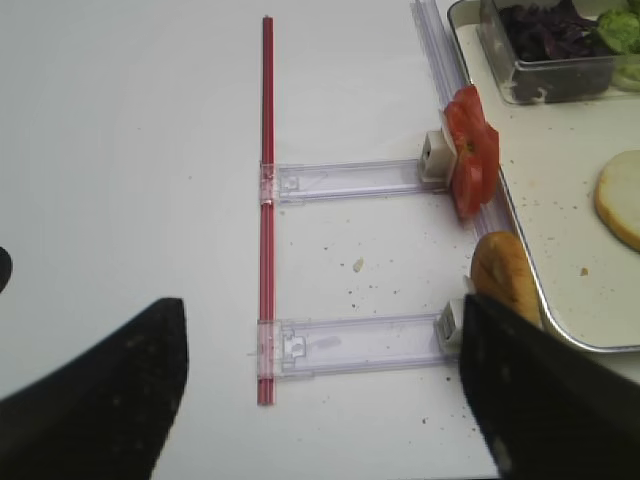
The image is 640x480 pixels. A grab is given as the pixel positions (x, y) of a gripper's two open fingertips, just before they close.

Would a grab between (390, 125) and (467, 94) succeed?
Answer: No

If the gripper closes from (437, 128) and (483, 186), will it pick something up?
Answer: No

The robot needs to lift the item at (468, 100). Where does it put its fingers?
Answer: [[406, 140], [513, 164]]

